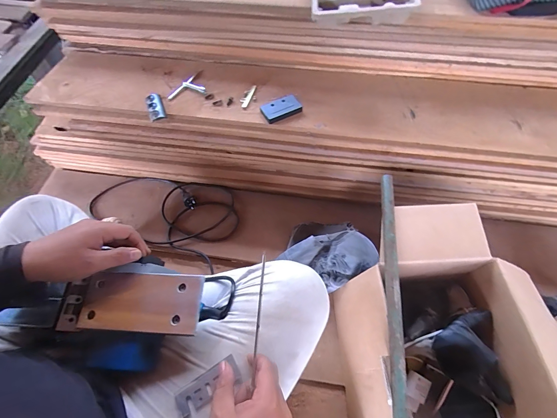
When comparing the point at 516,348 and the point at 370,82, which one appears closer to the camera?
the point at 516,348

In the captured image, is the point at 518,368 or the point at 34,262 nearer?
the point at 34,262

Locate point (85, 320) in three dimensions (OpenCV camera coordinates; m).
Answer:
(-0.252, 0.145, 0.377)

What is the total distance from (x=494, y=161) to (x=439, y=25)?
0.983 feet

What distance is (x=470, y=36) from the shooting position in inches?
23.74

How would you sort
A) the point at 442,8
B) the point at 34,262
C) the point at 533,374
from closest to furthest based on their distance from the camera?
1. the point at 34,262
2. the point at 533,374
3. the point at 442,8

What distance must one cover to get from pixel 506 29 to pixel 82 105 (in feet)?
2.969

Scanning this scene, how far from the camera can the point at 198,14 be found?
640 mm

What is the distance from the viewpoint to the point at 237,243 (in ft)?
2.324

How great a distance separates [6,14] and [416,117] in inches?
68.36

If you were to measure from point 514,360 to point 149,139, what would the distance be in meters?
0.792

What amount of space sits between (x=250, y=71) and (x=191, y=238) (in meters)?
0.422

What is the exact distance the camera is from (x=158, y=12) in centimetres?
64.4

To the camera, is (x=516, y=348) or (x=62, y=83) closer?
(x=516, y=348)

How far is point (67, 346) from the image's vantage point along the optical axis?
395 mm

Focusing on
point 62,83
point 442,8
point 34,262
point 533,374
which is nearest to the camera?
point 34,262

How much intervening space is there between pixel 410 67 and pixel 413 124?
0.161 m

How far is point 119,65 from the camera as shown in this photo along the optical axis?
2.335 feet

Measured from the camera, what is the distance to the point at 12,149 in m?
1.856

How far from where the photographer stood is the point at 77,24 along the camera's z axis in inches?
27.15

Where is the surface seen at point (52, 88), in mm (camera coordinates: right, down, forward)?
(-535, -285, 684)

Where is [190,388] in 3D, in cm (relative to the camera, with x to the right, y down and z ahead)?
(-10.7, 21.8, 35.3)

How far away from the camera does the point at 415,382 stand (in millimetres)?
509
